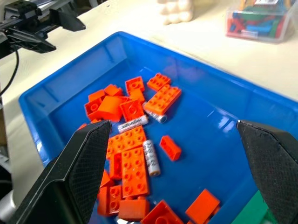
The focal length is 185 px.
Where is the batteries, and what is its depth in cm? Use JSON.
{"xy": [150, 158], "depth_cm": 22.7}
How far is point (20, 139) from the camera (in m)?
0.338
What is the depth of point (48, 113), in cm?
34.5
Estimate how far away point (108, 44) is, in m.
0.369
